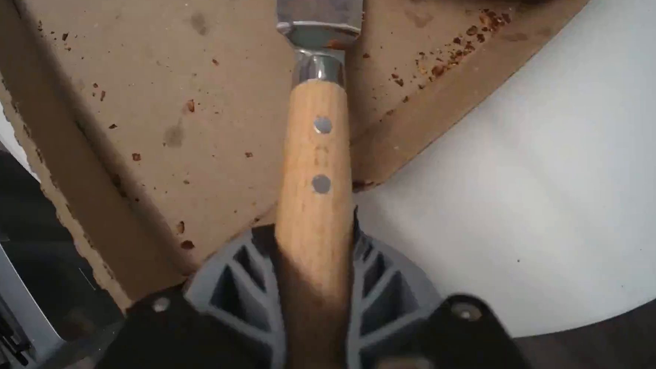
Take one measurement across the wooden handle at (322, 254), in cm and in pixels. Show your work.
Actual size ≈ 1.9 cm
Opposite edges: (280, 253), (350, 255)
Apparent size = sqrt((350 - 280)^2 + (255 - 253)^2) = 70 px
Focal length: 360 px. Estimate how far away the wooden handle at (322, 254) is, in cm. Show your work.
Depth = focal length * actual size / apparent size = 360 * 1.9 / 70 = 9.8 cm
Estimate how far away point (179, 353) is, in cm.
6.2
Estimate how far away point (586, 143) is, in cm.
17.5
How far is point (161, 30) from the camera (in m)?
0.187
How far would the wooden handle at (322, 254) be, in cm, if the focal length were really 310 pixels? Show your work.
Depth = focal length * actual size / apparent size = 310 * 1.9 / 70 = 8.4 cm
